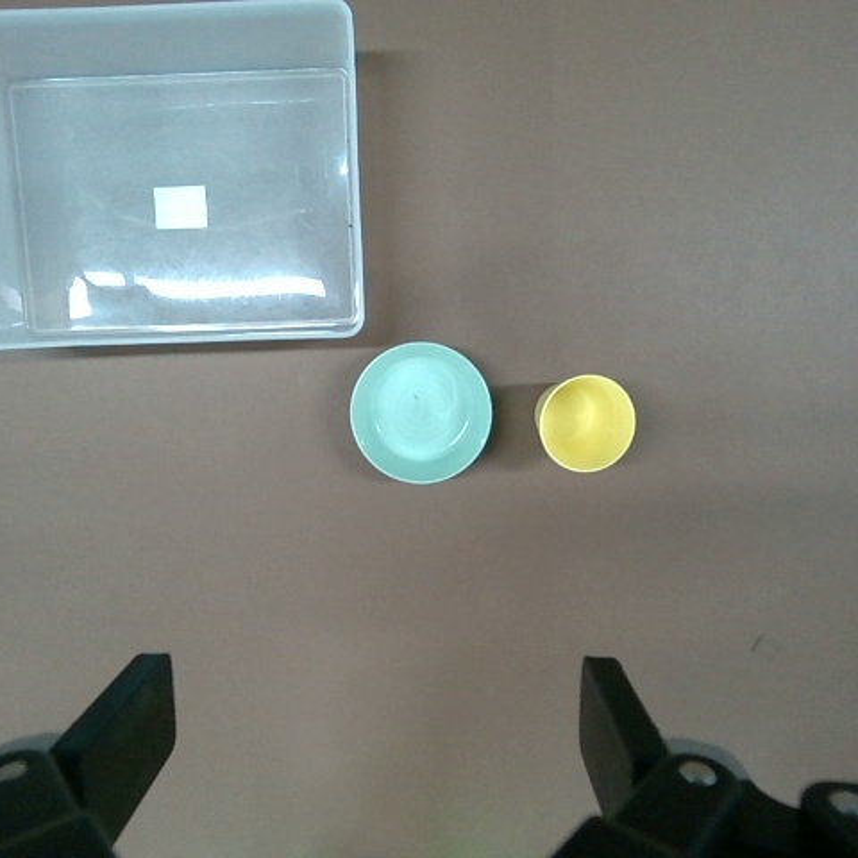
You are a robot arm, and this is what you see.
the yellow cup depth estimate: 593 millimeters
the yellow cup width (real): 81 millimeters
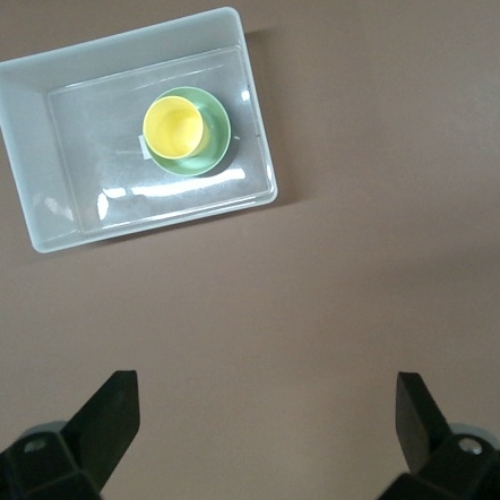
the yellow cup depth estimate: 561 millimeters
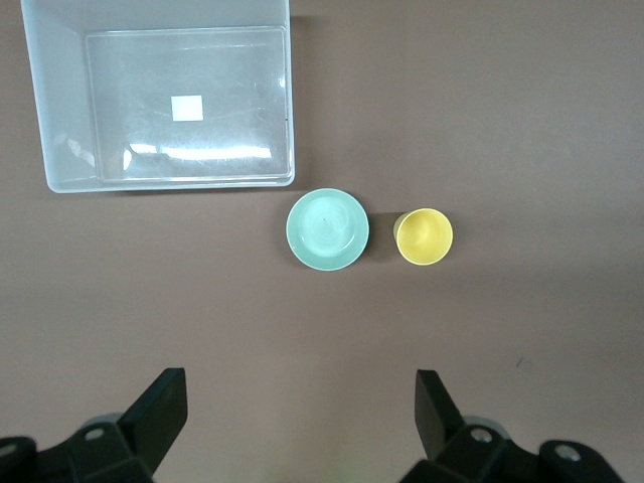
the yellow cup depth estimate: 573 millimeters
